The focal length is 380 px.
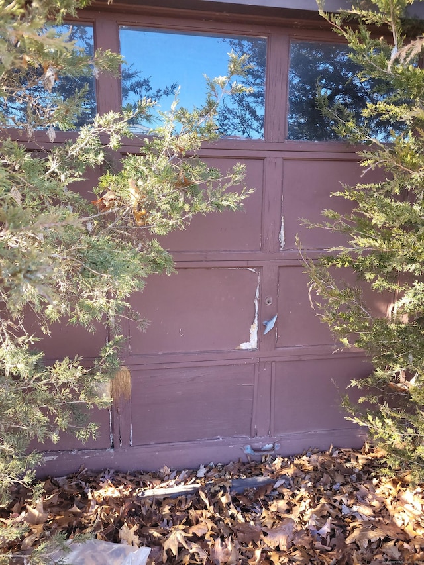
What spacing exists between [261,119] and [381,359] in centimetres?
198

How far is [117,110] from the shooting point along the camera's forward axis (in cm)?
270

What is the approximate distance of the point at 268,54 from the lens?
2.82 meters

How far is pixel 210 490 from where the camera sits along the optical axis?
287 cm

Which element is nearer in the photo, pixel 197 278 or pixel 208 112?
pixel 208 112

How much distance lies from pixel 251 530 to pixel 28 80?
2.90m

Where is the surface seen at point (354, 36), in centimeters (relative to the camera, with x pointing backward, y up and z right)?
(-215, 140, 81)

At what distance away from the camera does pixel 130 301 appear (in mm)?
2920

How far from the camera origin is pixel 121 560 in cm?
208

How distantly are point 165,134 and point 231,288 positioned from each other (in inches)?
59.2

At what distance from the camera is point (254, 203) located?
2.96m

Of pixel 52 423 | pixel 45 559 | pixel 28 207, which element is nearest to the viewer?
pixel 28 207

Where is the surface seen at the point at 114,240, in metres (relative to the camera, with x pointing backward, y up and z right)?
(-1.90, 0.21, -0.49)

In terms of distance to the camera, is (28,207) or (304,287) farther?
(304,287)

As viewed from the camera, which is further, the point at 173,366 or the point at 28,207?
the point at 173,366

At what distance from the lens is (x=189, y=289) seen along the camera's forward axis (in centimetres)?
298

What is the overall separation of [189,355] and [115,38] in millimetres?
2356

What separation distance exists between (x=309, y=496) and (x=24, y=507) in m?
2.03

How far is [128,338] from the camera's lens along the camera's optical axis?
9.11 ft

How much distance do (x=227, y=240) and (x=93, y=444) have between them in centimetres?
196

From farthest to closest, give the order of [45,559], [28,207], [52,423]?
[52,423] > [45,559] > [28,207]

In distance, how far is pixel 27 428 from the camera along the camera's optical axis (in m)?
2.04

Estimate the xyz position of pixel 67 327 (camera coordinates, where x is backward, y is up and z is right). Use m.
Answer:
(-2.86, -0.34, -1.09)
